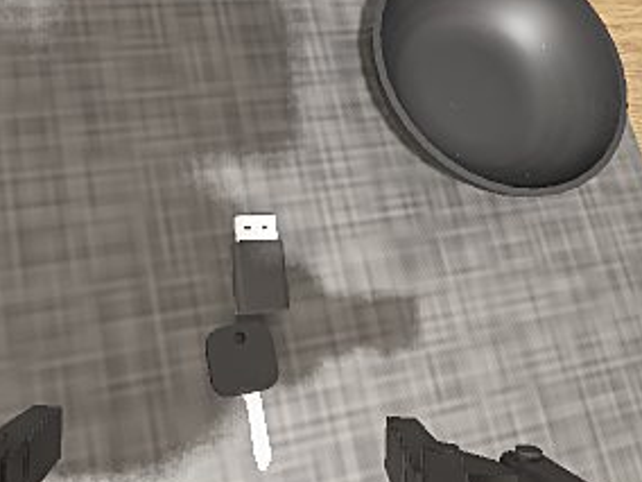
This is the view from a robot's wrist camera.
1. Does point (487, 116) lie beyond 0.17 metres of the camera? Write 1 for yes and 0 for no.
1
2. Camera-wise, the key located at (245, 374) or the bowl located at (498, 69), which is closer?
The key
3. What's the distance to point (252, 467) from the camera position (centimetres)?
About 23.4 centimetres
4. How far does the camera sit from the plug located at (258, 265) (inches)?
About 9.6 inches
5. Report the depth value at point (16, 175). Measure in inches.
About 9.2 inches
